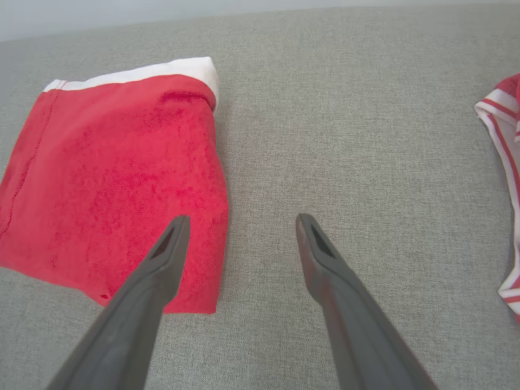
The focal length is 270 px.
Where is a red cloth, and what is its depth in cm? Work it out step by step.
Position in the image: (114, 168)
Edges: (90, 297), (117, 73)
Apparent size = √((117 − 90)² + (297 − 73)²) = 226 px
Real size ≈ 16.5 cm
Depth = focal length × real size / apparent size = 270 × 16.5 / 226 = 19.7 cm
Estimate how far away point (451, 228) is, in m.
0.18
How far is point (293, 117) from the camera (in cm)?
23.1
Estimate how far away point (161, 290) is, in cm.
8.0
